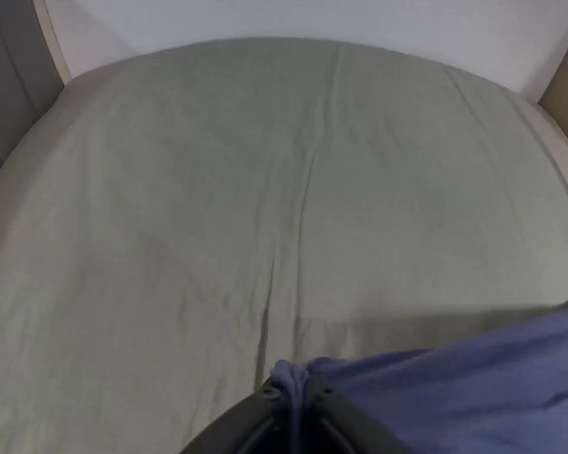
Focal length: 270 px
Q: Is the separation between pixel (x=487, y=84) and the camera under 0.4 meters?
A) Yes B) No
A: B
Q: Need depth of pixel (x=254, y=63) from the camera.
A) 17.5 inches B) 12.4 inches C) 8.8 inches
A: A
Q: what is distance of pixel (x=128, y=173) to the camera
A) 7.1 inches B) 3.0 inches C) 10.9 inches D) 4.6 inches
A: C
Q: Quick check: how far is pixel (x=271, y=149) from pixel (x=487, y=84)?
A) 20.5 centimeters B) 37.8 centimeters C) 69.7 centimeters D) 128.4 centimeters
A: C
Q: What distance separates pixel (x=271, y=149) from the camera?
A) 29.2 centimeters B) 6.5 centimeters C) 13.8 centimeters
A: A
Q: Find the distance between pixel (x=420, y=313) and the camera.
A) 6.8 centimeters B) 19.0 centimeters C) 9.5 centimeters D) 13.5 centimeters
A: B
